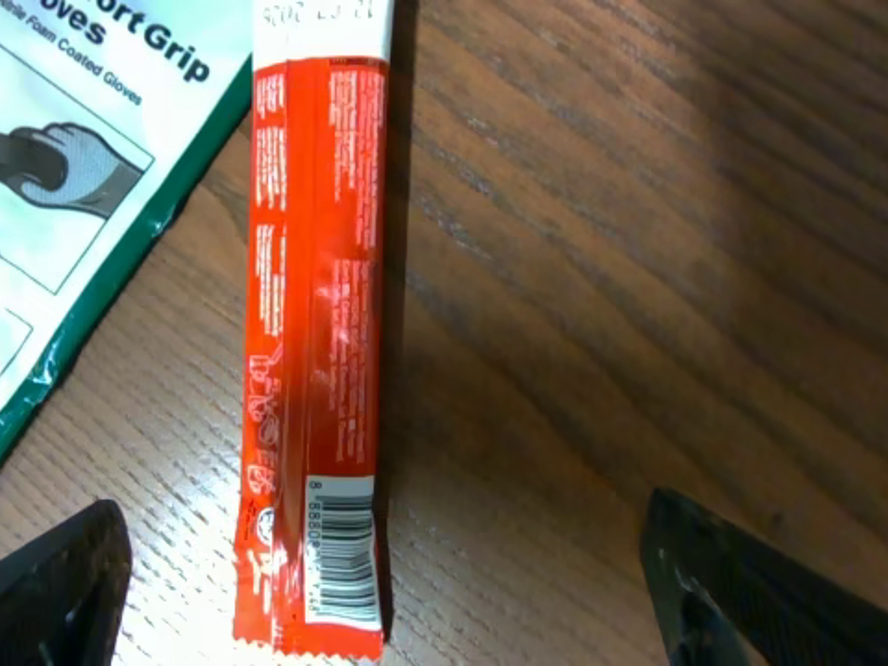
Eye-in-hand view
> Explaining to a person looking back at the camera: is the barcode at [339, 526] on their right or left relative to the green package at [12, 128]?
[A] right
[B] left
B
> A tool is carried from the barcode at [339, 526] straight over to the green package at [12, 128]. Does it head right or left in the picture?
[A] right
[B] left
B
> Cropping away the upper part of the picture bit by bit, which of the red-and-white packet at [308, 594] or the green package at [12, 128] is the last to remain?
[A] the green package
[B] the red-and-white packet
B
